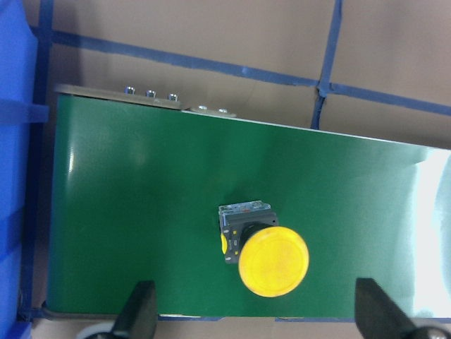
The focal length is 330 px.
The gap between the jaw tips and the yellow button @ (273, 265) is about 4cm.
